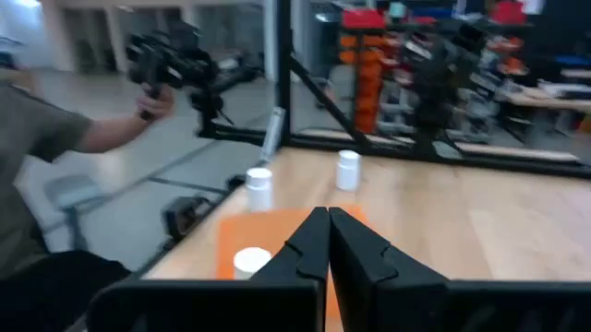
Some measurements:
Q: ok so the point at (x=143, y=154) and the basket seen at (x=277, y=231), which one is further away from the camera in this shot
[A] the basket seen at (x=277, y=231)
[B] the point at (x=143, y=154)
A: B
Q: What's the front-to-back distance from the point at (x=226, y=244) to the point at (x=89, y=30), relative to the camera?
[A] 14.2 feet
[B] 6.3 feet
[C] 9.4 feet
A: A
Q: In this picture, how far from the camera is the point at (x=440, y=69)?
[A] 1.7 feet
[B] 1.0 feet
A: A
Q: Does the point at (x=73, y=46) lie farther from the camera than the point at (x=210, y=159)?
[A] No
[B] Yes
A: B
Q: How far is the point at (x=37, y=46) away from the point at (x=226, y=244)?
[A] 19.1 feet
[B] 12.6 feet
A: A
